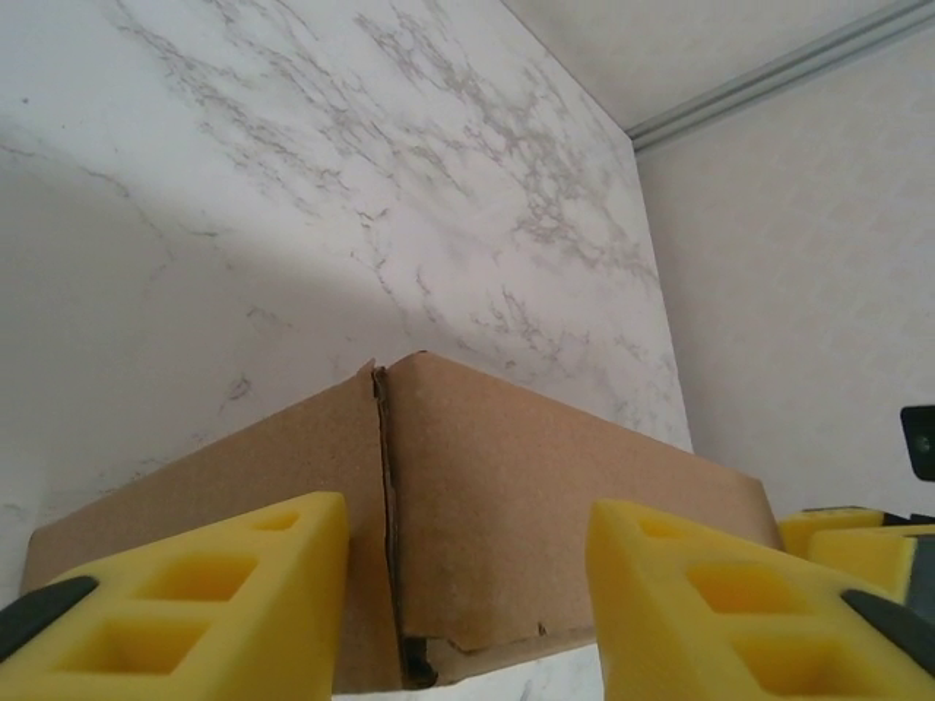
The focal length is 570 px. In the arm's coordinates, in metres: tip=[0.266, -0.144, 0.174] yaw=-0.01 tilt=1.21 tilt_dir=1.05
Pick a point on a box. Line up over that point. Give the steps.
Box: at (469, 475)
Spot straight below the gripper: (459, 527)
Gap right in the picture: about 0.005 m
Gap up in the picture: about 0.010 m
Picture right, in the arm's axes = (cos(yaw), sin(yaw)) = (cos(-0.01), sin(-0.01)) = (1.000, -0.010)
Picture up, in the arm's axes = (-sin(yaw), cos(yaw)) = (0.010, 1.000)
Move = gap right * picture right + gap up * picture up = 0.005 * (1.000, -0.010) + 0.010 * (0.010, 1.000) = (0.005, 0.010) m
Goal = tip + move = (0.266, -0.144) + (0.005, 0.010) = (0.271, -0.134) m
Distance to move = sqrt(0.005^2 + 0.010^2) = 0.011 m
Already lined up (within 0.02 m)? 0.011 < 0.02, so yes
